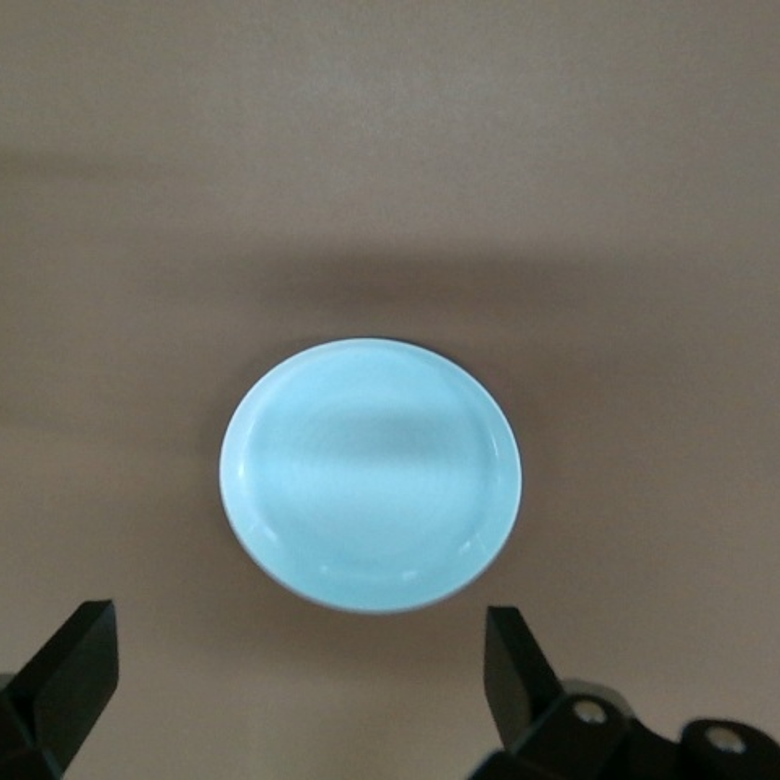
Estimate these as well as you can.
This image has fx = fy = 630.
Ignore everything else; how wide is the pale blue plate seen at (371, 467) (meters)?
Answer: Looks like 0.182 meters.
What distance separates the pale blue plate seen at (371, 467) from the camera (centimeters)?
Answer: About 38.9 centimeters from the camera.
